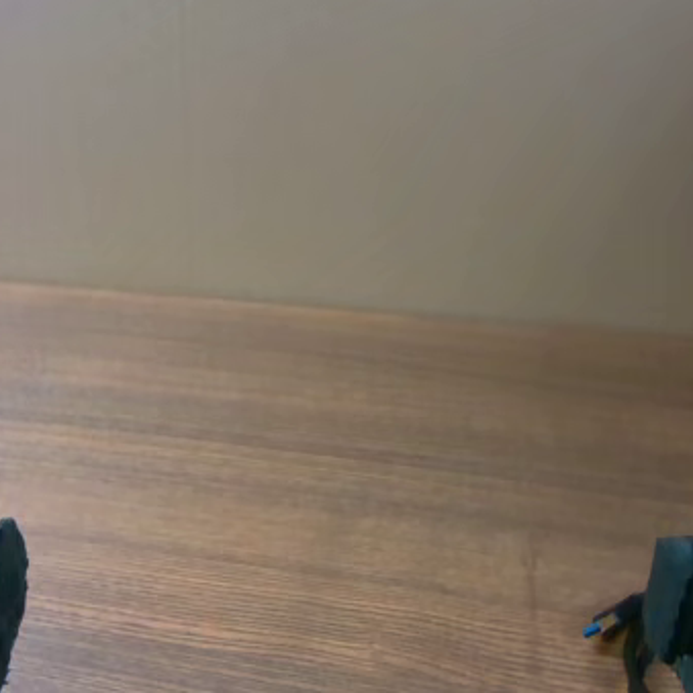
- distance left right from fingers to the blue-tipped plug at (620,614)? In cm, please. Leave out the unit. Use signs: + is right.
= 13.0
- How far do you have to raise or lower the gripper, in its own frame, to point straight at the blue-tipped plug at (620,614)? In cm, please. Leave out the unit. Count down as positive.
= 18.8
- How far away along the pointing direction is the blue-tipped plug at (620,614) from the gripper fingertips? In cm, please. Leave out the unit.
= 15.9
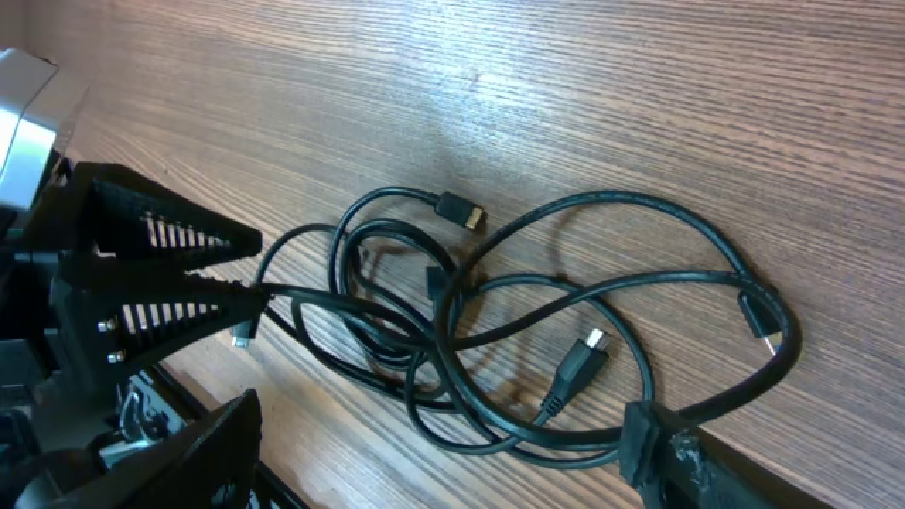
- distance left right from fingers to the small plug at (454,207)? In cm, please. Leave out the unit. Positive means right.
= 0.3
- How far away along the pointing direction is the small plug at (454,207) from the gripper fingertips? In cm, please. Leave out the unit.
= 18.1
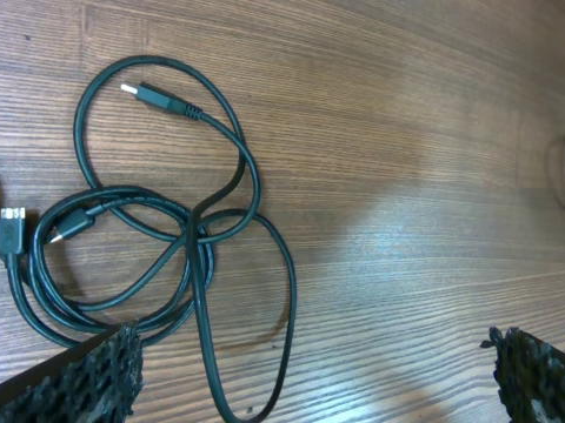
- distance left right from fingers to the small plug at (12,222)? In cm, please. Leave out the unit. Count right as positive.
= -17.8
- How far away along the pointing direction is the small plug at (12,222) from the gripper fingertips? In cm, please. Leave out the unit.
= 11.8
